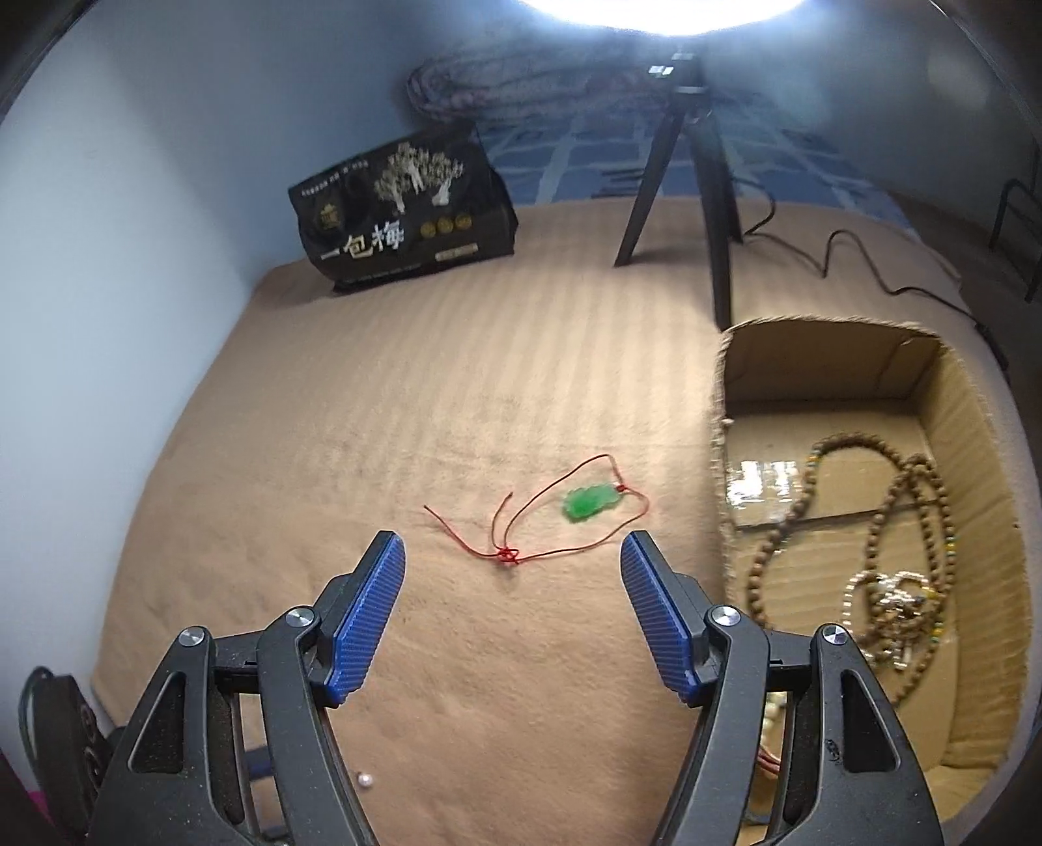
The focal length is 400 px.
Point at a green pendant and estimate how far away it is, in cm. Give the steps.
Pixel: (591, 502)
Edges: (563, 513), (617, 488)
Span in pixels = √((617 - 563)² + (513 - 488)²) = 60 px
Real span ≈ 3.3 cm
Depth = focal length × real span / span in pixels = 400 × 3.3 / 60 = 22.0 cm
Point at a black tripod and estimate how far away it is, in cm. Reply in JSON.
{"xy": [702, 182], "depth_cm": 21.2}
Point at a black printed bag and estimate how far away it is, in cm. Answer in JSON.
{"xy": [403, 214], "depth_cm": 36.0}
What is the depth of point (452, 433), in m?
0.27
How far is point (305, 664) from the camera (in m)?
0.06
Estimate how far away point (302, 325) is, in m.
0.44
